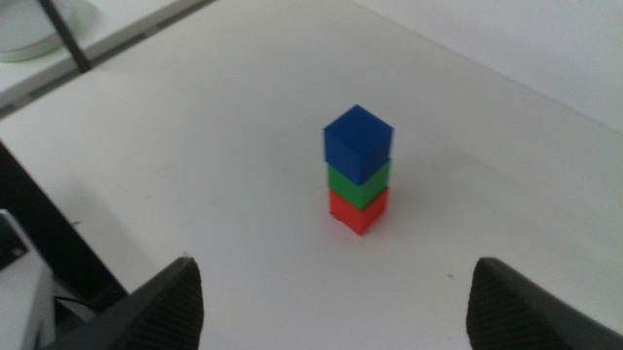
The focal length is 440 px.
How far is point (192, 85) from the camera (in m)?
0.687
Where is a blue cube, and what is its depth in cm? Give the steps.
Position in the image: (357, 135)
Edges: (334, 167), (380, 120)
Size in pixels = sqrt((380 - 334)^2 + (167 - 120)^2) = 66 px
Real size ≈ 6.6 cm
Depth = focal length * real size / size in pixels = 440 * 6.6 / 66 = 44.0 cm
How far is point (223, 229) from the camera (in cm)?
53.7
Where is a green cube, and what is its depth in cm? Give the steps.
Position in the image: (357, 194)
Edges: (331, 188), (387, 184)
Size in pixels = sqrt((387 - 331)^2 + (188 - 184)^2) = 56 px
Real size ≈ 6.2 cm
Depth = focal length * real size / size in pixels = 440 * 6.2 / 56 = 48.7 cm
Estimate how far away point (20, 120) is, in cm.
66.4
